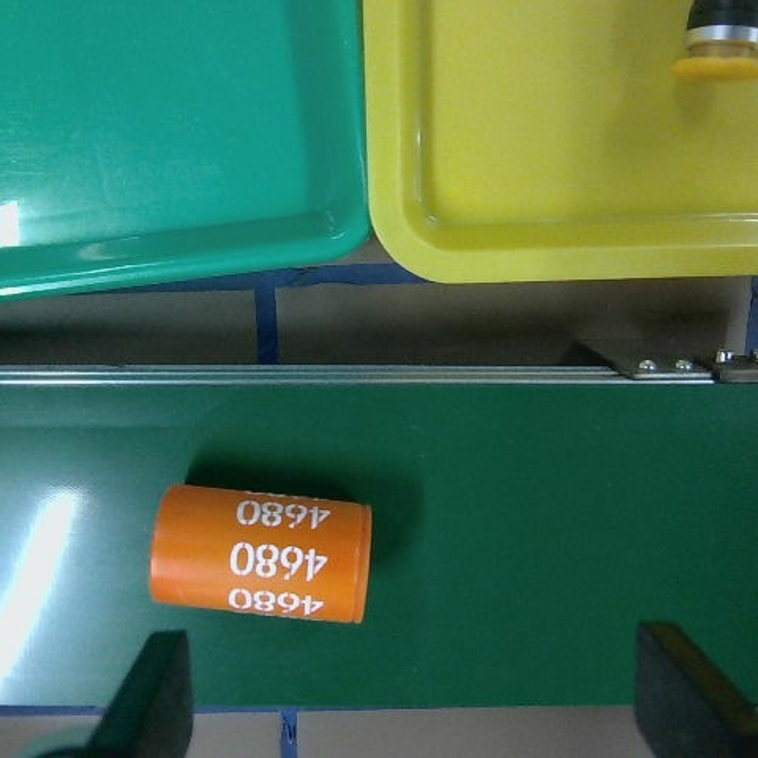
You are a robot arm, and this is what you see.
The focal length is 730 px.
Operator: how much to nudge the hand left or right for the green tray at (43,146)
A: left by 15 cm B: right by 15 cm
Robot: A
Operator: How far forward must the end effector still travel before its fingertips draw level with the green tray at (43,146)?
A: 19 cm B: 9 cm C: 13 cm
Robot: A
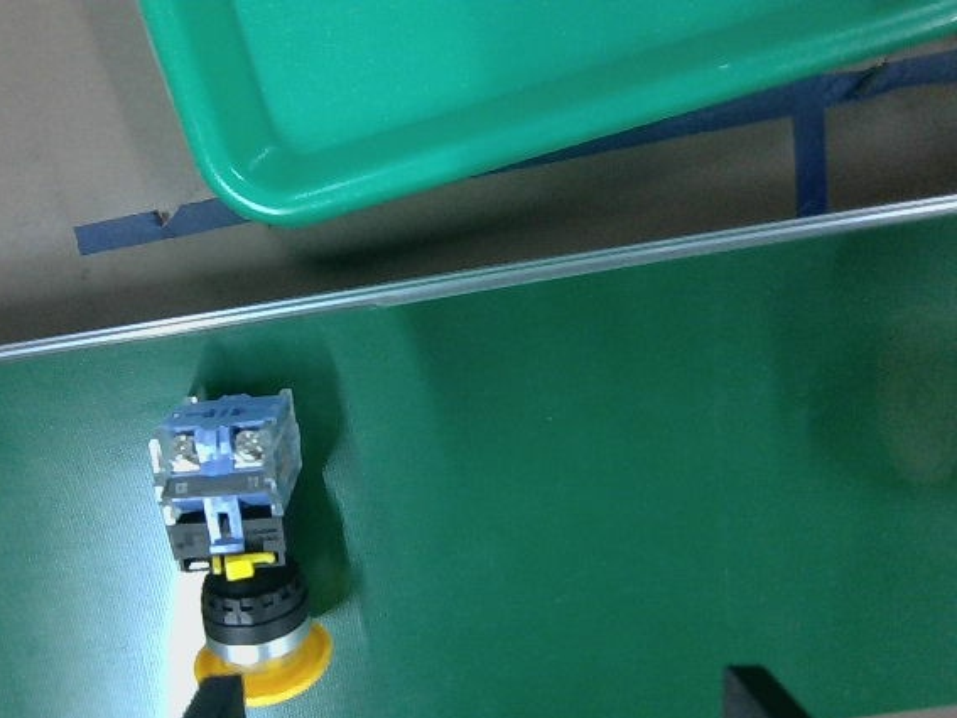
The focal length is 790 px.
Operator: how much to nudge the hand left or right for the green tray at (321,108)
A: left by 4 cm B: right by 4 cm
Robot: A
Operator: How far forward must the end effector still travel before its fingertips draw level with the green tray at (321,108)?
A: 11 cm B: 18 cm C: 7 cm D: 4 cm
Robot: A
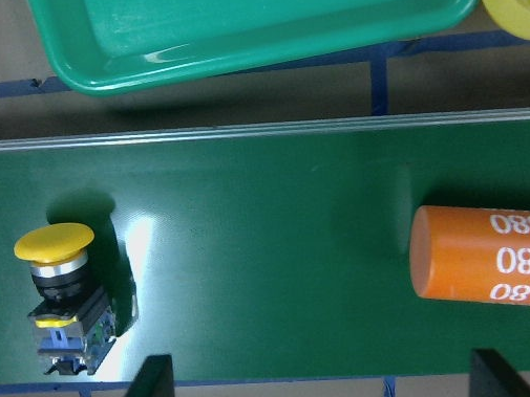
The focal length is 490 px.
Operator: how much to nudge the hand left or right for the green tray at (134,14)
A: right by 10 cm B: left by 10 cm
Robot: B
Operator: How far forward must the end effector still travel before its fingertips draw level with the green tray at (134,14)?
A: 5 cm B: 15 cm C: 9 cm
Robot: B
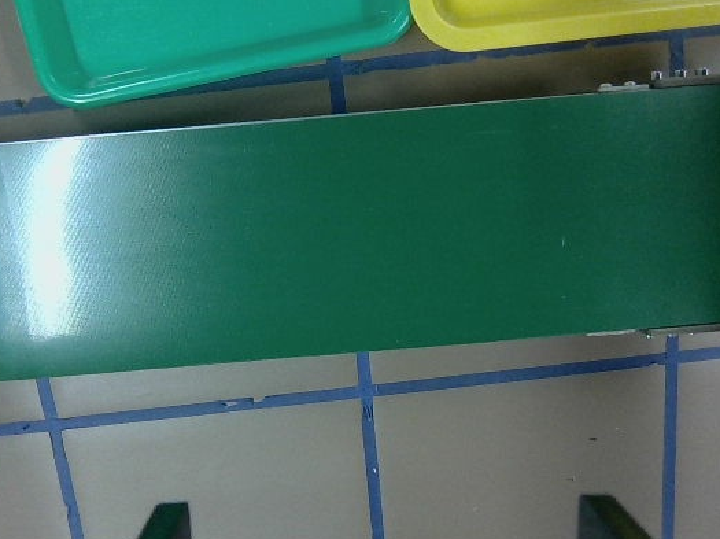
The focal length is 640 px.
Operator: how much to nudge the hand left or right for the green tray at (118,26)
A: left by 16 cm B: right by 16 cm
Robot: A
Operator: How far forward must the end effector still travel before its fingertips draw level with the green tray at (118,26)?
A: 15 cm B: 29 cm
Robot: B
